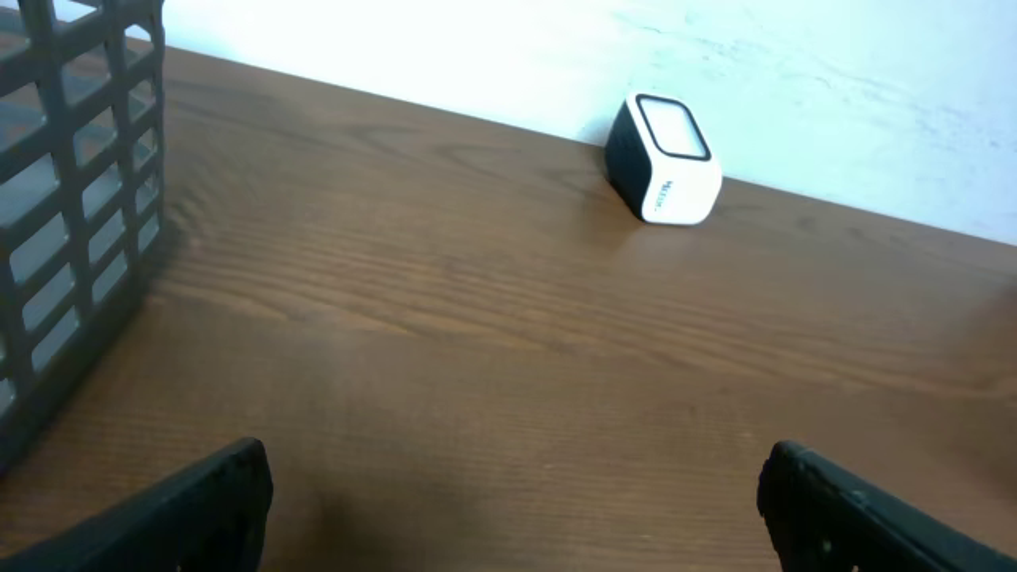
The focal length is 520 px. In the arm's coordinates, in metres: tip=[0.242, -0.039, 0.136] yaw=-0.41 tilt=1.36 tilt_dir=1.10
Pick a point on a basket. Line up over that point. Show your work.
Basket: at (80, 239)
Where the gripper would land: below the image
Offset right in the image ≈ -0.146 m
Offset up in the image ≈ 0.102 m
Image right, in the arm's axes = (cos(yaw), sin(yaw)) = (cos(-0.41), sin(-0.41)) = (0.917, -0.399)
Image up, in the arm's axes = (-sin(yaw), cos(yaw)) = (0.399, 0.917)
Move = offset right × image right + offset up × image up = -0.146 × (0.917, -0.399) + 0.102 × (0.399, 0.917) = (-0.093, 0.152) m
Goal = tip + move = (0.242, -0.039) + (-0.093, 0.152) = (0.149, 0.113) m
Distance to move = √((-0.093)² + 0.152²) = 0.178 m
Lined up before moving (within 0.02 m)? 0.178 ≥ 0.02, so no
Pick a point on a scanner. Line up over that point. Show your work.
Scanner: at (668, 159)
Where the gripper would land: below the image
Offset right in the image ≈ 0.170 m
Offset up in the image ≈ 0.388 m
Image right, in the arm's axes = (cos(yaw), sin(yaw)) = (cos(-0.41), sin(-0.41)) = (0.917, -0.399)
Image up, in the arm's axes = (-sin(yaw), cos(yaw)) = (0.399, 0.917)
Move = offset right × image right + offset up × image up = 0.170 × (0.917, -0.399) + 0.388 × (0.399, 0.917) = (0.311, 0.288) m
Goal = tip + move = (0.242, -0.039) + (0.311, 0.288) = (0.553, 0.249) m
Distance to move = √(0.311² + 0.288²) = 0.424 m
Lined up before moving (within 0.02 m)? 0.424 ≥ 0.02, so no
